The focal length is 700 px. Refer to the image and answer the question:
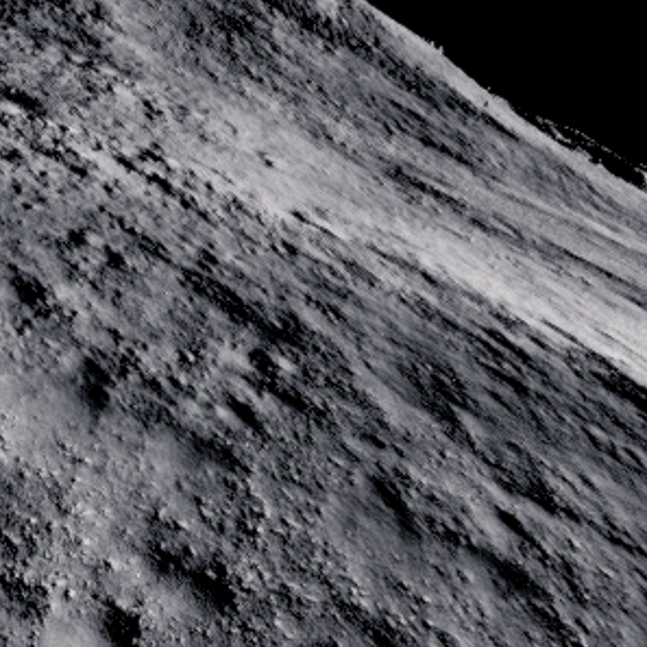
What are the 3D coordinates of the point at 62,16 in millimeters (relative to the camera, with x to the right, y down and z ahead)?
(-13765, -15815, 40245)

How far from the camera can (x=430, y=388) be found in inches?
499

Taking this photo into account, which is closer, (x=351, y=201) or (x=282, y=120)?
(x=351, y=201)

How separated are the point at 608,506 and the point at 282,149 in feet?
80.3

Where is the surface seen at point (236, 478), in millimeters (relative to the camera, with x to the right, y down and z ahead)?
(-1049, 1893, 8256)

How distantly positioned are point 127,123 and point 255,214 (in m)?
8.08

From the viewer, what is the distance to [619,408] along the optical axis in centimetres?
1528

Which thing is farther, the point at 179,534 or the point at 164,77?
the point at 164,77

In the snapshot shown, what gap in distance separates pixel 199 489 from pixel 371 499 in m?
2.30

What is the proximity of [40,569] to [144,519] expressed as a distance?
1255 mm

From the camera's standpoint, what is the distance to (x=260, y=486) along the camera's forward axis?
8264 mm

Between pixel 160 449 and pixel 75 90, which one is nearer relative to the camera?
pixel 160 449

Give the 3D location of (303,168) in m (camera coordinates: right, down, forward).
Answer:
(-0.77, -6.13, 30.11)

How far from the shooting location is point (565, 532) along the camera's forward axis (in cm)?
985

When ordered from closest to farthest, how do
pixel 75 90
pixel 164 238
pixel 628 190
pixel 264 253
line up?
pixel 164 238 < pixel 264 253 < pixel 75 90 < pixel 628 190

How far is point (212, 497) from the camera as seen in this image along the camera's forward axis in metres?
7.80

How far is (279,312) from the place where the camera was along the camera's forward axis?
1334cm

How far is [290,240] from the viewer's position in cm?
1830

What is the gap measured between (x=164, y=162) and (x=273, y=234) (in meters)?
5.23

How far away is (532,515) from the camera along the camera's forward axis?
9958 millimetres

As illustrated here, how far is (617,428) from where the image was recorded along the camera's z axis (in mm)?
14120

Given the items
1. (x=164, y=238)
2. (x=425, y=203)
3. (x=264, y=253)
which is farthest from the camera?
(x=425, y=203)

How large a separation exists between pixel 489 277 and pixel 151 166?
1104 cm
